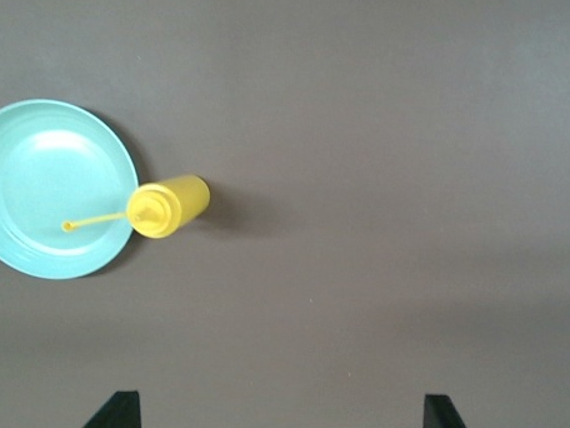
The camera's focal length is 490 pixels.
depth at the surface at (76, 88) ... 56 centimeters.
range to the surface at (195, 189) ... 51 centimeters.
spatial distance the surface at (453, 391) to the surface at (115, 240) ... 44 centimeters.
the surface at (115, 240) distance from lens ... 56 centimeters.
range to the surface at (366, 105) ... 54 centimeters.
